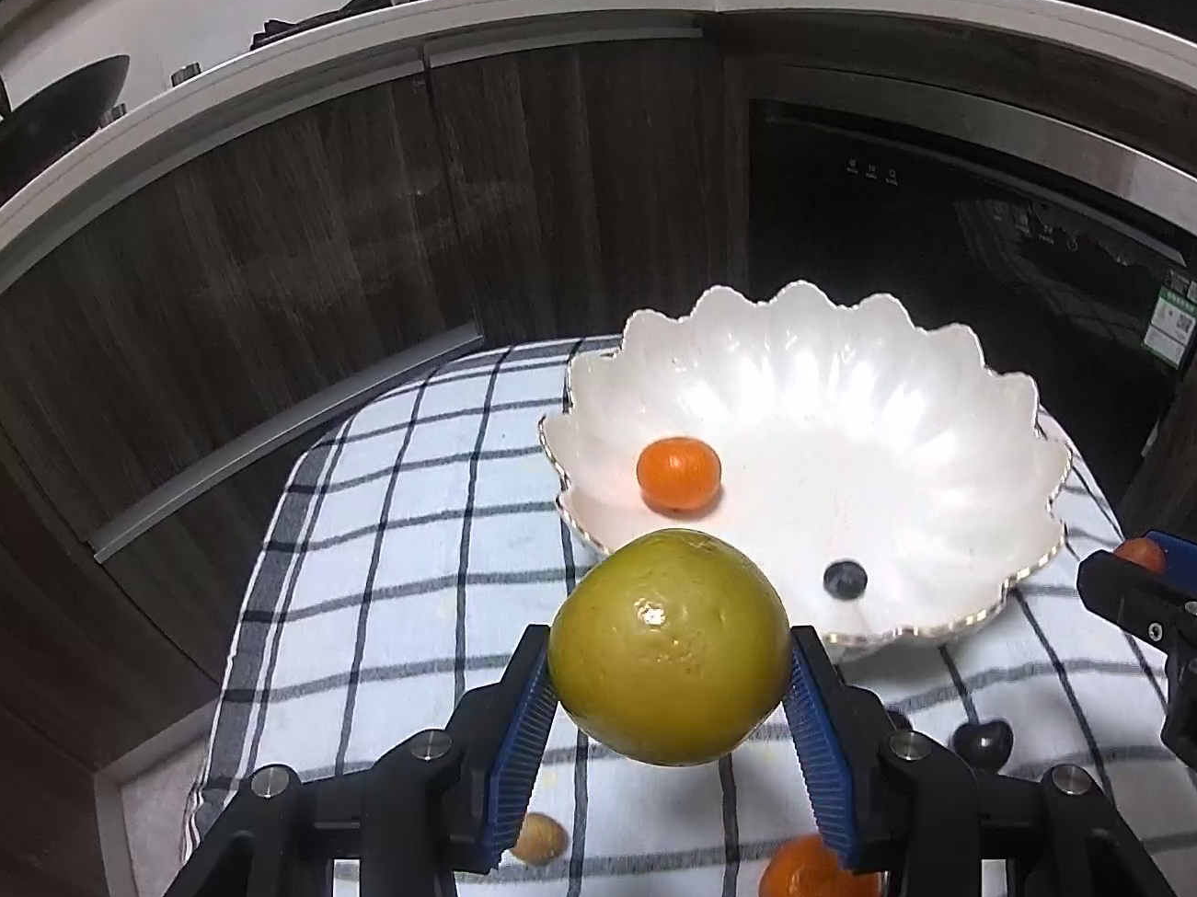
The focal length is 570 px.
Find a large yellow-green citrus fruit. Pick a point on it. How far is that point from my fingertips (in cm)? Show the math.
Where the fingertips would meet: at (668, 644), depth ≈ 13.1 cm
Large yellow-green citrus fruit: at (669, 648), depth ≈ 9.2 cm
Ahead = object depth - fingertip depth = 9.2 - 13.1 = -3.9 cm
Right of the fingertips ≈ 0.0 cm
Down from the fingertips ≈ -1.0 cm
Distance = √(ahead² + right² + down²) = √((-3.9)² + 0.0² + (-1.0)²) = 4.0 cm
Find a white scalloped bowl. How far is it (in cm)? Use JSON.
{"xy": [1026, 422], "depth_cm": 28.3}
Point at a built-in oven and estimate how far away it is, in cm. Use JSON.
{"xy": [980, 238], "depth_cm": 47.6}
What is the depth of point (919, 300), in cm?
58.8
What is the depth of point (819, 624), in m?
0.262
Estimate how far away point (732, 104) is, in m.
0.629
